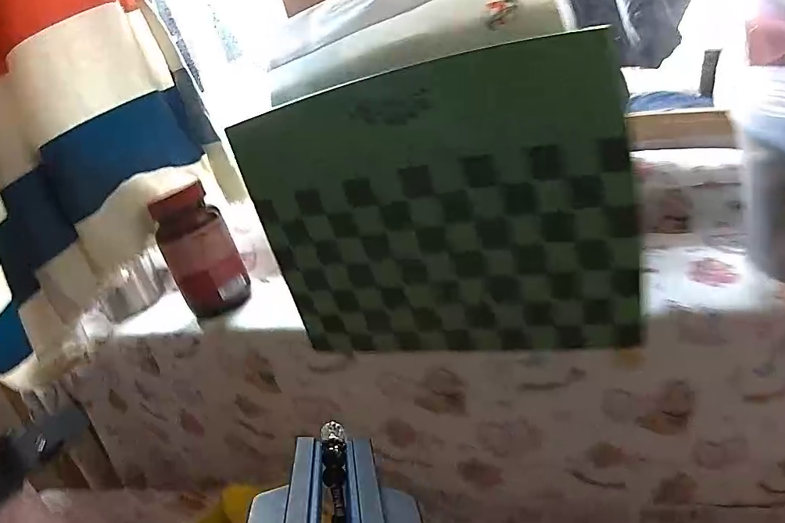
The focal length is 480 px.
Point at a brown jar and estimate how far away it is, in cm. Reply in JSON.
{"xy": [195, 242], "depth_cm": 34.3}
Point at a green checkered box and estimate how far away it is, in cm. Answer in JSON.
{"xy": [451, 203], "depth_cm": 18.4}
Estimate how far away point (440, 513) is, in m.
0.31
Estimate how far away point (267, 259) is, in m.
0.41
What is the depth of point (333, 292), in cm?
23.9
